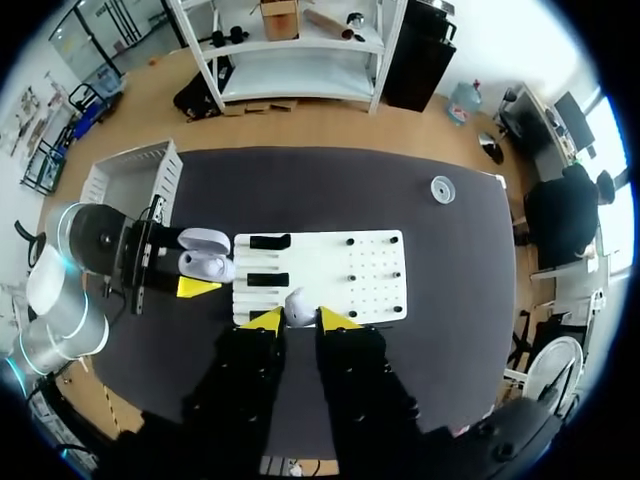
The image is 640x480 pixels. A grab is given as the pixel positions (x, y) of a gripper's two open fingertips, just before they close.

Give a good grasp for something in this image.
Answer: [[431, 174], [456, 200]]

